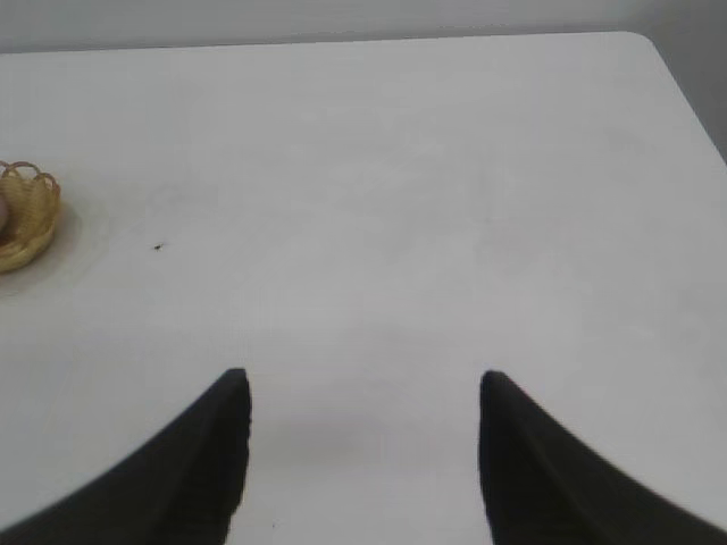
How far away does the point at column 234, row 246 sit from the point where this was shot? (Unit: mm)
450 millimetres.
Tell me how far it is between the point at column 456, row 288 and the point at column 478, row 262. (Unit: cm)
3 centimetres.
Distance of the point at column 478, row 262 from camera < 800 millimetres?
Yes.
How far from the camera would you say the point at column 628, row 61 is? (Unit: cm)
60 centimetres.
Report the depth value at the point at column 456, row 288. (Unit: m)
0.42 metres.
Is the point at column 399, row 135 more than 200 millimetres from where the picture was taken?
Yes.
